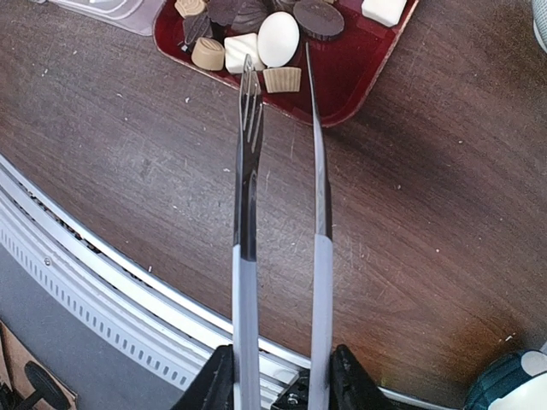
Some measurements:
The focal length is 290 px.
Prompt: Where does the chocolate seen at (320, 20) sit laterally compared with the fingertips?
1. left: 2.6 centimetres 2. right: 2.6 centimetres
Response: 2

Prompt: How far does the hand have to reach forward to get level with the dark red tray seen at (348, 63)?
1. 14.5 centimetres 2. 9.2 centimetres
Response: 1

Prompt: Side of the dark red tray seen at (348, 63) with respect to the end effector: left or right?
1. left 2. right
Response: 2

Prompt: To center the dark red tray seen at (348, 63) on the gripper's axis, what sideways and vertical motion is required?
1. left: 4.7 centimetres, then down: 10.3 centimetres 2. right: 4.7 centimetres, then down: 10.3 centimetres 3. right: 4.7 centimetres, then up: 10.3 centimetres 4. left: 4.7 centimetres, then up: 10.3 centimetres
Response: 3

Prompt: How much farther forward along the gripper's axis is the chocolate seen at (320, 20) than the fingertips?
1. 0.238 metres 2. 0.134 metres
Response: 2

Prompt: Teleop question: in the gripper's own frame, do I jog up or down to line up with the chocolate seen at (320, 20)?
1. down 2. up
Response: 2

